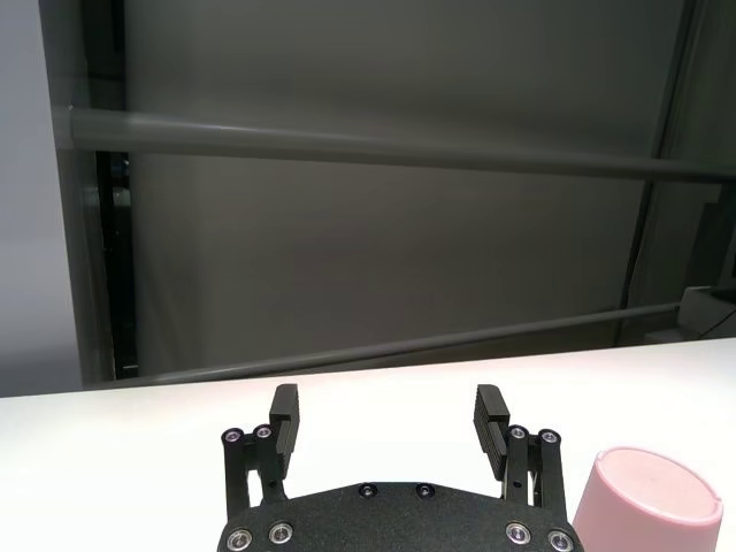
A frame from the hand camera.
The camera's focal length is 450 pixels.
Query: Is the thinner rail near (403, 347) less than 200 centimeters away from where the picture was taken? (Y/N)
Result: Y
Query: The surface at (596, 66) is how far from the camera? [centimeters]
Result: 109.5
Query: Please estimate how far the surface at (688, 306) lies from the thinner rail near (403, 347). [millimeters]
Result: 822
